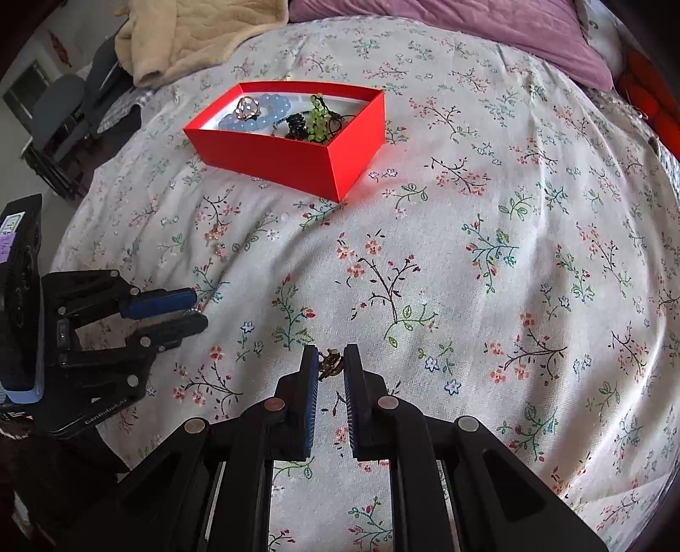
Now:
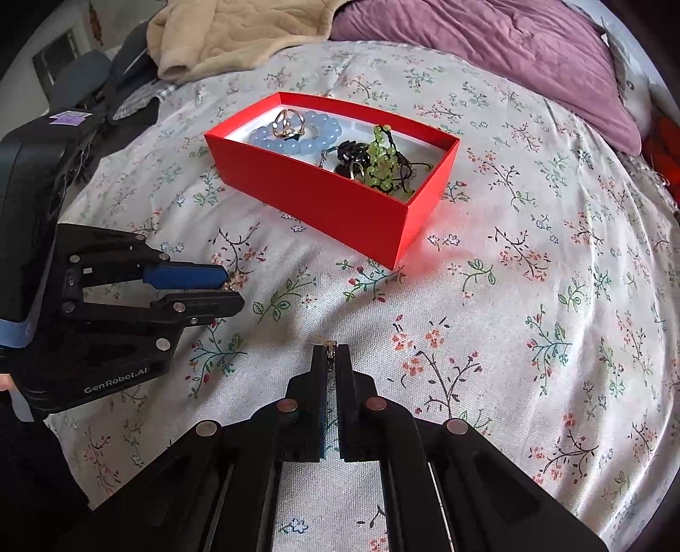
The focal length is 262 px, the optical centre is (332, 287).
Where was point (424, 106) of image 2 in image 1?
[372, 69]
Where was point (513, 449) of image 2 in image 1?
[464, 342]
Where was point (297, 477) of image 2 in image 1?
[270, 371]
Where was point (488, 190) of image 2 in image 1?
[427, 130]
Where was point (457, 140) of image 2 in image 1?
[381, 92]
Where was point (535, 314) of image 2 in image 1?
[472, 222]
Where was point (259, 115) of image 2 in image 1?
[225, 105]
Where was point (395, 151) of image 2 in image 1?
[328, 111]
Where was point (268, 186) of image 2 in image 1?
[237, 158]
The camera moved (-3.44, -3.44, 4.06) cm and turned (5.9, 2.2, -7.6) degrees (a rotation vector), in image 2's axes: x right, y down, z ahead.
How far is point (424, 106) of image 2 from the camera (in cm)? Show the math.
Same point in image 1: (372, 69)
Lens distortion: too large to triangulate
Estimated depth: about 25.7 cm
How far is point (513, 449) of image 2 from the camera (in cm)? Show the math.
Same point in image 1: (464, 342)
Lens distortion: too large to triangulate
Estimated depth: about 9.9 cm
